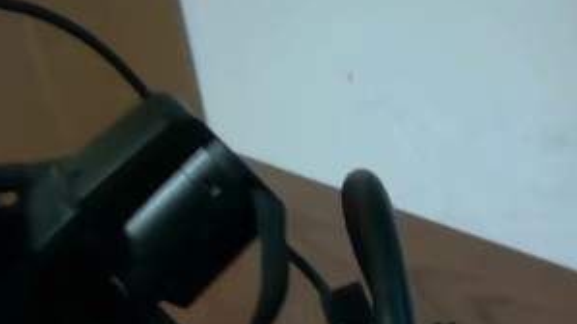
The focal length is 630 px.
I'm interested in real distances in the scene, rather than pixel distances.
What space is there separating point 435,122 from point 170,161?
497 mm

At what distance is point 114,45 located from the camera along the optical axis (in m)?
0.953

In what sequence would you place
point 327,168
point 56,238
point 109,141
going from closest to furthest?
point 56,238
point 109,141
point 327,168

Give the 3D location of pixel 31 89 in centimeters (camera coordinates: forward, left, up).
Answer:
(89.9, 33.5, 9.5)

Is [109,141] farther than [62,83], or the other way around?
[62,83]

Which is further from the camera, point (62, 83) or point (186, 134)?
point (62, 83)

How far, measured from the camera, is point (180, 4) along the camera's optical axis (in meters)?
1.005

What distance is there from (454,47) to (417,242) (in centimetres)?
22.5

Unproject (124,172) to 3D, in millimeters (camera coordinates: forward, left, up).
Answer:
(238, 58, -4)

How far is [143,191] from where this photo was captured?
239 mm

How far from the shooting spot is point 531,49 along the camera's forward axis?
1.854 ft

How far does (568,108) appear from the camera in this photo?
1.828 ft

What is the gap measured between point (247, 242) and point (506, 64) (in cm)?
43.1

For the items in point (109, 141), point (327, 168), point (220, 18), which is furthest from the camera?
point (220, 18)

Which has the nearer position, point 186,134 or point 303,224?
point 186,134

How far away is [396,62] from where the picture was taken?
2.311ft

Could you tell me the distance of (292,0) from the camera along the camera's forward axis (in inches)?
31.69

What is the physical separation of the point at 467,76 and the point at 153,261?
0.479 m

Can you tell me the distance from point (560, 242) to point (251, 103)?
505mm

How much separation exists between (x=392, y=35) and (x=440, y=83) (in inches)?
3.11

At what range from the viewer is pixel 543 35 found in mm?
552

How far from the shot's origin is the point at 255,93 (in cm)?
93.7

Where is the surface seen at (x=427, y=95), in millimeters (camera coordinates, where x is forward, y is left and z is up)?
(686, -156, 74)
